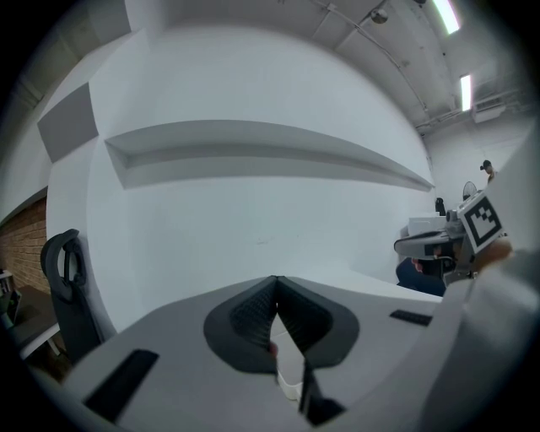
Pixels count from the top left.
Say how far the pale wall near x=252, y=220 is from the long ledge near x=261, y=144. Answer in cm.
Close to 34.5 cm.

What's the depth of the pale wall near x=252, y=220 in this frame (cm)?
Roughly 51.6 cm from the viewpoint.

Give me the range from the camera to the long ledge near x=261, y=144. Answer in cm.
Roughly 53.2 cm.

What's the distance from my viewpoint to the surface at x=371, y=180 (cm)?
Roughly 81.7 cm.

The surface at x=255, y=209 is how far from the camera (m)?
It's about 0.522 m away.

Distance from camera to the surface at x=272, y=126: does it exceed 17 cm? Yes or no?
Yes.

